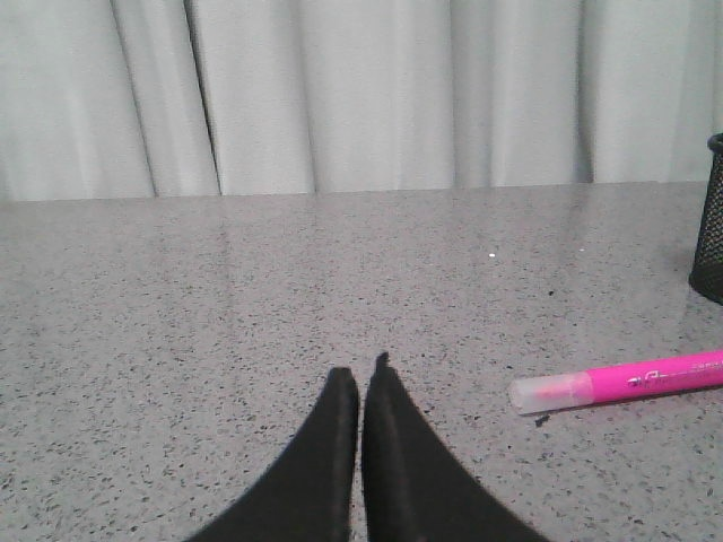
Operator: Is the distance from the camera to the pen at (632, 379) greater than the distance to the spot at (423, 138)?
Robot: no
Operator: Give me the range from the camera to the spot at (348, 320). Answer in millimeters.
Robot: 351 mm
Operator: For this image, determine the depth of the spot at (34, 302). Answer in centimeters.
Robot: 39.7 cm
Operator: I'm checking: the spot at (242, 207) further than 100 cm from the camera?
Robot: no
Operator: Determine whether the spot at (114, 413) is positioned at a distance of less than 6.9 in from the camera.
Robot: no
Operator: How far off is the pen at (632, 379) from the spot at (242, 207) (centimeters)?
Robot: 42.7 cm
